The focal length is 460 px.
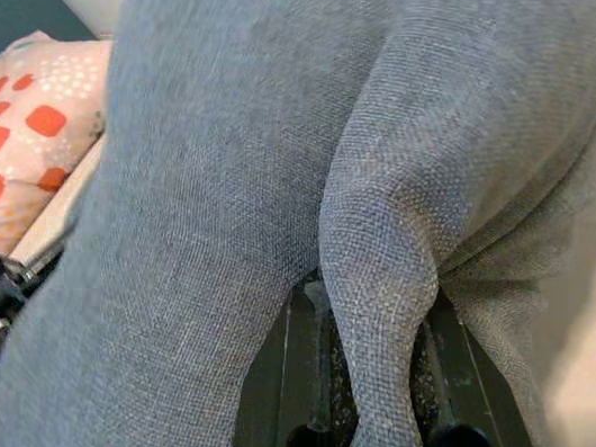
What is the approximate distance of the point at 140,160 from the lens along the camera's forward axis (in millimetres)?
115

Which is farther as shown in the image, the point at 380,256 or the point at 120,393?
the point at 120,393

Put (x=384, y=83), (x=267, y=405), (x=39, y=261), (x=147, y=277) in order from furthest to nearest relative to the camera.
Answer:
(x=39, y=261) > (x=147, y=277) > (x=384, y=83) > (x=267, y=405)

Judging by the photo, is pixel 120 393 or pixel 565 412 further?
pixel 565 412

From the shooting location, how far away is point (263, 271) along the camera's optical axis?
10.4 cm

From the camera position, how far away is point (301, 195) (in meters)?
0.103

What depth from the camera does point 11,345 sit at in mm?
113

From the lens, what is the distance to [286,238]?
4.09 inches

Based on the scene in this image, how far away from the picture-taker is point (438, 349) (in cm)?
7.0

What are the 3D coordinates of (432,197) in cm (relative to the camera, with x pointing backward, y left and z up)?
(-7.7, -2.3, 0.4)

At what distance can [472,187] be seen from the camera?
0.079 metres

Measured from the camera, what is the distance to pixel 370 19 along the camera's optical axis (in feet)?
0.336

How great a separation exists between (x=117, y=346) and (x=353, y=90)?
3.03 inches

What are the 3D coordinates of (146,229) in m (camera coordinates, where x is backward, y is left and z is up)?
(-0.110, 0.036, -0.001)

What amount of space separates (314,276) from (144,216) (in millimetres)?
45

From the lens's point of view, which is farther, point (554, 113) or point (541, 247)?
point (541, 247)

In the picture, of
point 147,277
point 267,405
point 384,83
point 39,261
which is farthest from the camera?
point 39,261

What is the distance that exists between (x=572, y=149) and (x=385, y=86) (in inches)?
2.16

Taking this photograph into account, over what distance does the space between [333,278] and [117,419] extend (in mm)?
56

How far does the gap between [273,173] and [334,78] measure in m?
0.026

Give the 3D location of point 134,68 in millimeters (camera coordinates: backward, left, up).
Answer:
(-124, 44, 42)

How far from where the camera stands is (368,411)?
0.064 metres
